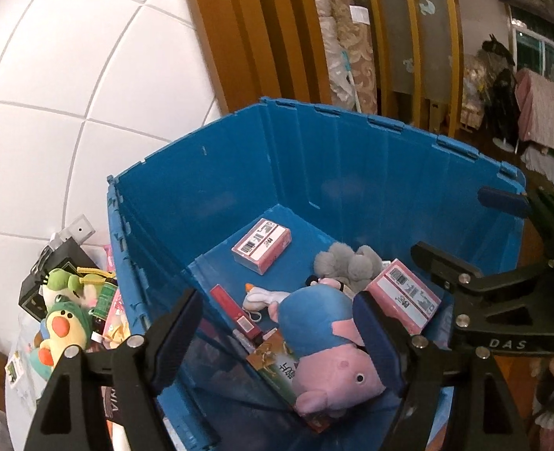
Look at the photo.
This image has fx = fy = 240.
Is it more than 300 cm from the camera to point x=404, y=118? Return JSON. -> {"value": false}
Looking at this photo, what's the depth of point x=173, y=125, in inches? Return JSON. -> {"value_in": 28.4}
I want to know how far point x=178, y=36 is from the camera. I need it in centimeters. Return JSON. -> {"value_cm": 56.4}
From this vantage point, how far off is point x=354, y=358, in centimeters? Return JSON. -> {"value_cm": 23.4}
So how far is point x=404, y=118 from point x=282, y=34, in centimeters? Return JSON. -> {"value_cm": 97.0}
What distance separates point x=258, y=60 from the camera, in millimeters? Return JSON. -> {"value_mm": 656}
